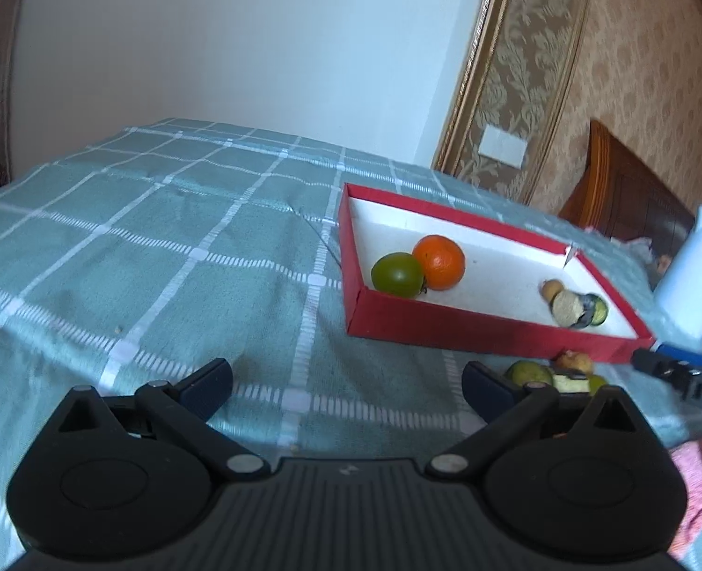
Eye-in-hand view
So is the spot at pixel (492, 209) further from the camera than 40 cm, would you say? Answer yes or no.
yes
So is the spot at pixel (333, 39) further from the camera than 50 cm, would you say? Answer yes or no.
yes
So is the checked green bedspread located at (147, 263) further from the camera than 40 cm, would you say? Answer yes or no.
no
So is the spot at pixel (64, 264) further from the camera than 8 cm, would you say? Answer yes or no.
yes
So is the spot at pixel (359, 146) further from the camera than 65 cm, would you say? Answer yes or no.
yes
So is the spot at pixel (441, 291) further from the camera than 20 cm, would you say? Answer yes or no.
yes
